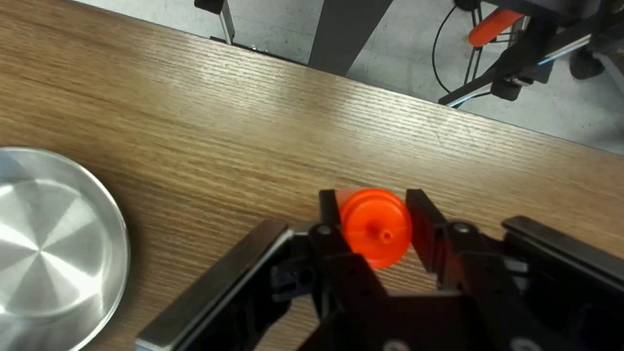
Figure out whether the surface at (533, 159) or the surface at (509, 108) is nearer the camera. surface at (533, 159)
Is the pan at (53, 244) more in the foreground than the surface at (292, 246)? No
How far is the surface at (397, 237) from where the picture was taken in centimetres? 14.4
